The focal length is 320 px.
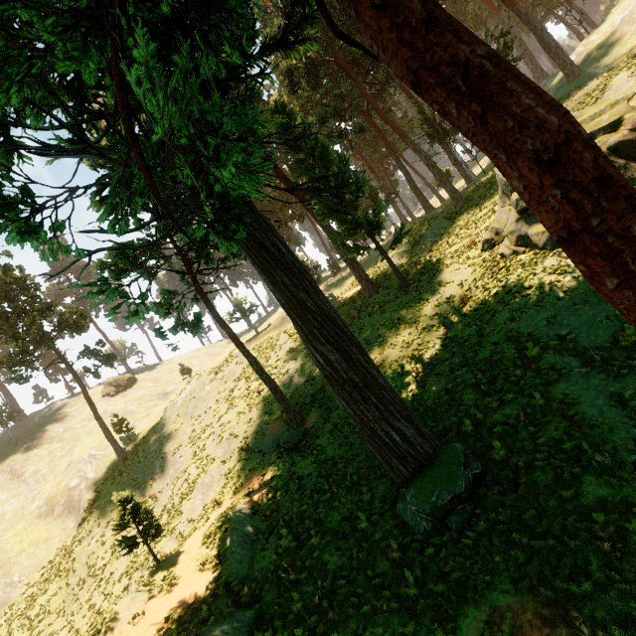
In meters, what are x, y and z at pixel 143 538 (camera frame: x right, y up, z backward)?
(-7.68, -9.70, -14.01)

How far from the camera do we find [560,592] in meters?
6.52

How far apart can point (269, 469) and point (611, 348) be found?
1580cm

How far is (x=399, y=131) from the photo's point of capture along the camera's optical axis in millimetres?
27797

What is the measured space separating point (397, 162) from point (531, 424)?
39974 mm

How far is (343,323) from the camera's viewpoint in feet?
34.2

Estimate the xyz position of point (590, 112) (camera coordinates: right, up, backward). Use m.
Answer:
(12.10, 9.10, -14.10)

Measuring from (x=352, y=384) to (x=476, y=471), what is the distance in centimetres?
440

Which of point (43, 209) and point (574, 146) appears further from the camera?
point (43, 209)

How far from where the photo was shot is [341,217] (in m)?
22.8

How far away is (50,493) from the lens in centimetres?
3212

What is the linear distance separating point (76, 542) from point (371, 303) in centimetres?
2977

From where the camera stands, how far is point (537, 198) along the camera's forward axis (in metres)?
2.46

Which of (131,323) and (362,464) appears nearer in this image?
(131,323)

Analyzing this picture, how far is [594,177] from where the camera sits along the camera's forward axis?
222cm

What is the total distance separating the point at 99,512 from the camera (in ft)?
85.0

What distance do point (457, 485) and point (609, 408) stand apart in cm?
481

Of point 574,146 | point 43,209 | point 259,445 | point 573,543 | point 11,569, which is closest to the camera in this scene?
point 574,146

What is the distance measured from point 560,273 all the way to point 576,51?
1456 inches

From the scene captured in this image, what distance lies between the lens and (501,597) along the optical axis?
7059 millimetres

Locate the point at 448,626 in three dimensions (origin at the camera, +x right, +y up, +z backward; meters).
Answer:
(2.89, -6.82, -7.03)

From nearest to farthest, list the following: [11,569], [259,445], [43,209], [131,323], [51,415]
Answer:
[43,209] → [131,323] → [259,445] → [11,569] → [51,415]

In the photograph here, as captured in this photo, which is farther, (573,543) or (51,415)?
(51,415)
